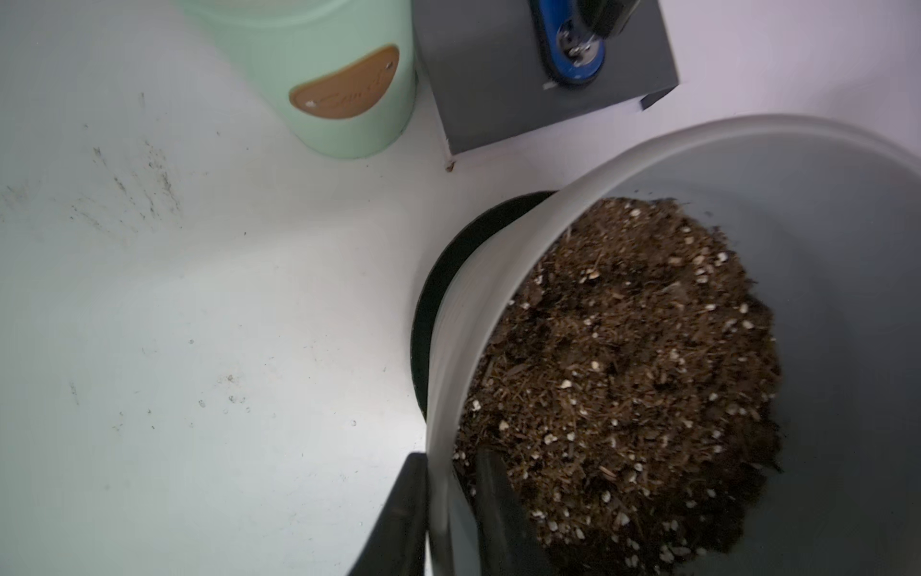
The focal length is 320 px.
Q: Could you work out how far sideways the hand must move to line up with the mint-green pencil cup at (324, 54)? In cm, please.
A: 5.3 to the left
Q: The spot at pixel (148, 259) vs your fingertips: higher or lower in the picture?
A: higher
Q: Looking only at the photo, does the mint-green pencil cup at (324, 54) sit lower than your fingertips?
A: no
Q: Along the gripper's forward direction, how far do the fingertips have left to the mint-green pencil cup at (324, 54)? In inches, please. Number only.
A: 3.7
